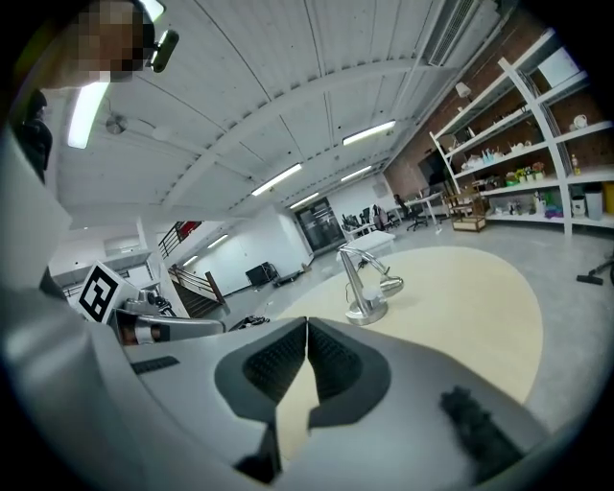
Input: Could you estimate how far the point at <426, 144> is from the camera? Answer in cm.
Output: 274.5 centimetres from the camera.
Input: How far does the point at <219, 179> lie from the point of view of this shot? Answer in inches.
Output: 98.4 inches or so.
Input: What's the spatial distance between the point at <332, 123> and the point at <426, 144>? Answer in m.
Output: Best guess: 2.776 metres.
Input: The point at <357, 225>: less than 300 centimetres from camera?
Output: No
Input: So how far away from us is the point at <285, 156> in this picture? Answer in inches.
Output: About 113.0 inches from the camera.
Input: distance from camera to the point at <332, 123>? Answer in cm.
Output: The point at <332, 123> sits about 227.9 centimetres away.
